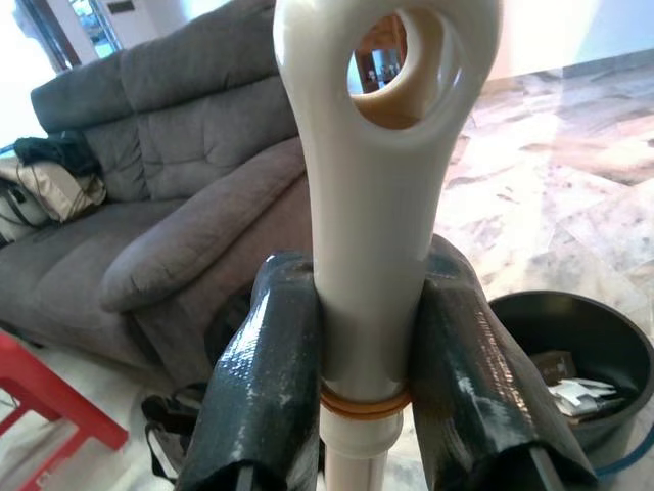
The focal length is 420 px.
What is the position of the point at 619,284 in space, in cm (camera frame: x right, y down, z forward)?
(77.2, 10.8, 109.5)

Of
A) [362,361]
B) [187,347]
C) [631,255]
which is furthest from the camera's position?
[631,255]

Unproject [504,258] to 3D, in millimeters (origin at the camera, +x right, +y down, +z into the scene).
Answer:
(564, 45, 1328)

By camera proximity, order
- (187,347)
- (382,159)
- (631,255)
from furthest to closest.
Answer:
(631,255)
(187,347)
(382,159)

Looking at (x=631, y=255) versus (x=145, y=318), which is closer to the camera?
(x=145, y=318)

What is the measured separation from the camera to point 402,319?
0.075 metres

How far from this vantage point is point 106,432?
104.4cm

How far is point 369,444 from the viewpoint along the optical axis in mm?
108

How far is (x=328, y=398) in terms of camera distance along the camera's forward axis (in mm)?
86

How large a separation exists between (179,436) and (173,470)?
75 mm

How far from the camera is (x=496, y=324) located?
0.262 ft

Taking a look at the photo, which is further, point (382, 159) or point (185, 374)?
point (185, 374)

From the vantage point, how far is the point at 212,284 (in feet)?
2.836

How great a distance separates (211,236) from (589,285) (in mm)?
993

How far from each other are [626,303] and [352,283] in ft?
4.021

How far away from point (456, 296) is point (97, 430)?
3.962ft

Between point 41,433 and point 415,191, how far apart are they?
1.536m

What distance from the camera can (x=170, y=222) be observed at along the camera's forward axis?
0.913m

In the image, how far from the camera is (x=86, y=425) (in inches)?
39.77

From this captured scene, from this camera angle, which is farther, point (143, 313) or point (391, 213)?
point (143, 313)

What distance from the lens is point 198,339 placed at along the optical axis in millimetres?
866

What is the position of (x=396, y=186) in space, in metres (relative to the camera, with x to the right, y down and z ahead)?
(0.010, -0.009, 0.063)
